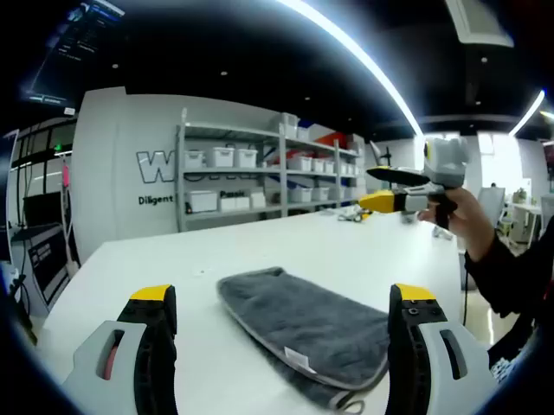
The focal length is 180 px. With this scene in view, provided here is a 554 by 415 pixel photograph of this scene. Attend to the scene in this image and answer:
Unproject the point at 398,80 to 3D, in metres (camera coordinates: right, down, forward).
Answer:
(2.387, -2.539, 2.459)

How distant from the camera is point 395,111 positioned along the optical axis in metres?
3.796

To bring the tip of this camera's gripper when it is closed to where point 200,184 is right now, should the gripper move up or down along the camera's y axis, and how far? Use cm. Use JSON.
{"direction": "up", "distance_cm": 40.2}

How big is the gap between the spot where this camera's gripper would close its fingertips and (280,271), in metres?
0.348

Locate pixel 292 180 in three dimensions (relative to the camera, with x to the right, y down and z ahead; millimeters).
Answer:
(272, -605, 4176)

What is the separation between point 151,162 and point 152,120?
73.8 cm

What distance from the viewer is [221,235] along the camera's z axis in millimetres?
921

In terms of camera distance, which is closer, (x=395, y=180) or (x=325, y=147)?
(x=395, y=180)

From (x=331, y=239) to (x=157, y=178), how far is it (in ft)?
9.448

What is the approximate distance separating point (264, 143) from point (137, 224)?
269.2cm

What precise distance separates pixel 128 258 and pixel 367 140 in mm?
6812

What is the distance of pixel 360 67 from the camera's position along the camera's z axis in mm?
2381

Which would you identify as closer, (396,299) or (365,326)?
(396,299)

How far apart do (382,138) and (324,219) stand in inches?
226.01

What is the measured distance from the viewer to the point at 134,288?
0.327 m

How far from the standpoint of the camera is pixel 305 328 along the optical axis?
0.813ft

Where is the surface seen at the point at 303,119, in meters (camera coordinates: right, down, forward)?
(0.599, -2.252, 4.362)

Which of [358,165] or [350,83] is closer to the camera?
[350,83]

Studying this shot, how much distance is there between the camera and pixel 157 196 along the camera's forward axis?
8.241 ft

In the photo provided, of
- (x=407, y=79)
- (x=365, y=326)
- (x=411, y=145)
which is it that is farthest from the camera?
(x=411, y=145)

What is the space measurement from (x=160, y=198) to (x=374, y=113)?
5395mm

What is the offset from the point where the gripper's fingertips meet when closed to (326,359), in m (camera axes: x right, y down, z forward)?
(0.060, 0.138, 0.038)

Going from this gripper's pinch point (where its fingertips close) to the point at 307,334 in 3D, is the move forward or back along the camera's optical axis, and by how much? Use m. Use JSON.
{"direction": "forward", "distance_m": 0.108}

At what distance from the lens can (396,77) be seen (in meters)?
2.371

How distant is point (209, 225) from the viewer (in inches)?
115.66

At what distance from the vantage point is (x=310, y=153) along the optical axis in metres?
4.365

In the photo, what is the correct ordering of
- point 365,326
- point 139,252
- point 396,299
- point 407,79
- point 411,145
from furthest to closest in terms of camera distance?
point 411,145
point 407,79
point 139,252
point 365,326
point 396,299
